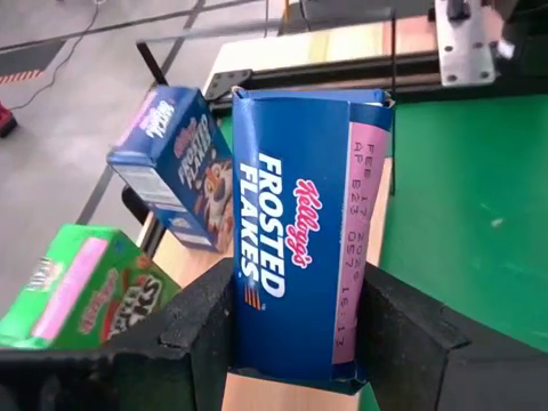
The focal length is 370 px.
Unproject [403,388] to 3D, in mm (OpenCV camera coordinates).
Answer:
(25, 35, 72)

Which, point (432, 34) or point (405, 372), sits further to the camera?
point (432, 34)

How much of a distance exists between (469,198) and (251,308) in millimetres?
313

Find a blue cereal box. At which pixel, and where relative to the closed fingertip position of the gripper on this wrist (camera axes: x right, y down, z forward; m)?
(296, 239), offset (-0.001, -0.013, -0.029)

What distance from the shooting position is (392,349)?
7.6 cm

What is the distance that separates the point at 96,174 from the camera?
6.014 ft

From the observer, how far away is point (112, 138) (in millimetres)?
1978

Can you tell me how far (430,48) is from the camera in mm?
457

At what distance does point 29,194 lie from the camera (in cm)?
187.5

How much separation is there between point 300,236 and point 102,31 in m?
3.371

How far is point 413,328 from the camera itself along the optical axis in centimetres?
6.7

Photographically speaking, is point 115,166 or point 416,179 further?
point 416,179

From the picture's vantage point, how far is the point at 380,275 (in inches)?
3.62

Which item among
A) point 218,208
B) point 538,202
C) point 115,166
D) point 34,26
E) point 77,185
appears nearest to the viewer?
point 115,166

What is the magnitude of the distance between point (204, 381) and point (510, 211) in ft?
1.103

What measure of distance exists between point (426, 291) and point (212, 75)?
401mm

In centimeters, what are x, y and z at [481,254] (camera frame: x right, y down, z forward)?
(17.0, 4.0, 30.8)

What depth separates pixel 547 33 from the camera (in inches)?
13.71
